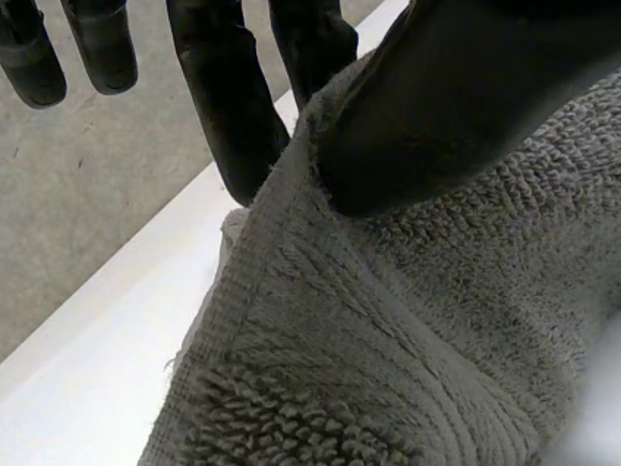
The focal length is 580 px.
* **depth to point (46, 389):** 45.5 centimetres
* **est. distance point (98, 264) to point (46, 389):** 21.6 centimetres
* **camera depth of point (78, 204):** 63.2 centimetres
* **line length point (78, 204) to point (120, 254):** 7.3 centimetres
* **point (79, 328) or point (90, 389) farther away:** point (79, 328)
